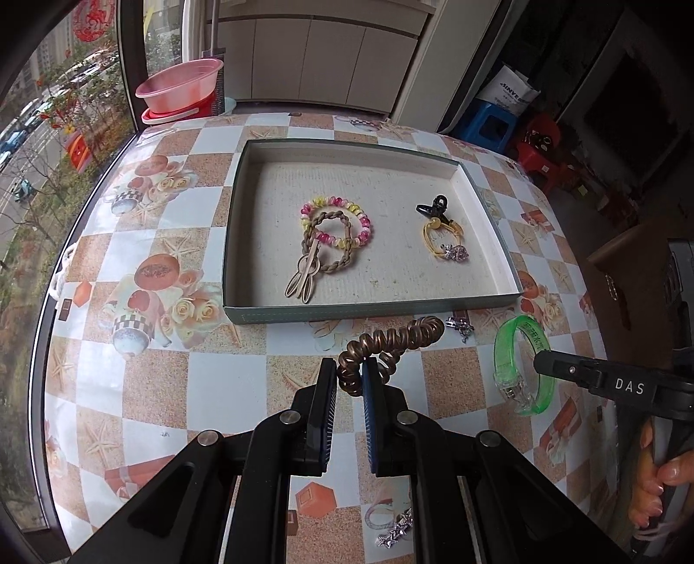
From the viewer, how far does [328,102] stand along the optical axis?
1312mm

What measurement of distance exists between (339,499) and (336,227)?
9.72 inches

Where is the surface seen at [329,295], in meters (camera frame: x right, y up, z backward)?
(-0.018, 0.001, -0.233)

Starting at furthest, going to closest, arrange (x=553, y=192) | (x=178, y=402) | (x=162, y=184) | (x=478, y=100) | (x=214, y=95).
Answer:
1. (x=553, y=192)
2. (x=478, y=100)
3. (x=214, y=95)
4. (x=162, y=184)
5. (x=178, y=402)

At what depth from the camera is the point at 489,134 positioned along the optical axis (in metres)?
1.379

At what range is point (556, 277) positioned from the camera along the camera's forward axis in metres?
0.331

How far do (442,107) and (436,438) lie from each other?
170.0 cm

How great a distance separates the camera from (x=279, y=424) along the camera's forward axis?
0.070 m

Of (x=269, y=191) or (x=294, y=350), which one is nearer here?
(x=294, y=350)

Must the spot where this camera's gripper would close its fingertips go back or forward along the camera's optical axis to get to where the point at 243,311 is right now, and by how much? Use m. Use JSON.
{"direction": "forward", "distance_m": 0.050}

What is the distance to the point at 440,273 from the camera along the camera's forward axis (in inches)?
10.61

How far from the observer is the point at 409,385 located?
0.710ft

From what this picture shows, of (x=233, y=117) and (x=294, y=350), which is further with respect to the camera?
(x=233, y=117)

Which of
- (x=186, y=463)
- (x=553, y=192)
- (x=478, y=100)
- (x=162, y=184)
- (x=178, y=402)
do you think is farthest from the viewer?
(x=553, y=192)

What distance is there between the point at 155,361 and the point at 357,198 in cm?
26.4

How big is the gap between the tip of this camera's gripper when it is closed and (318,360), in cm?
8.5

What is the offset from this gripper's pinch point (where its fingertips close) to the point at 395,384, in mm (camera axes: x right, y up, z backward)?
(39, -39, -84)

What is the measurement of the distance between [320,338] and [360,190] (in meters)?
0.180

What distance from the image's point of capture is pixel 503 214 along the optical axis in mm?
356

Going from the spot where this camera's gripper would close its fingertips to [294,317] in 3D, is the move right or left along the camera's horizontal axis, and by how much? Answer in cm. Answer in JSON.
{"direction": "left", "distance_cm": 4.3}

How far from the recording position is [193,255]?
22.4cm

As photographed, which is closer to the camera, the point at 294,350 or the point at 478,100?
the point at 294,350

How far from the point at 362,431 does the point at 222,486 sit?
15.8cm

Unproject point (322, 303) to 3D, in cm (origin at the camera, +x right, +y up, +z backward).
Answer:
(-2.3, -0.5, -22.9)

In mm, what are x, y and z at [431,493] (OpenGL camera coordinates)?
(18, -43, -45)

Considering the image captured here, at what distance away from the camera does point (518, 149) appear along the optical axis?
55.01 inches

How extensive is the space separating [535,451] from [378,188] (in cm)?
36.3
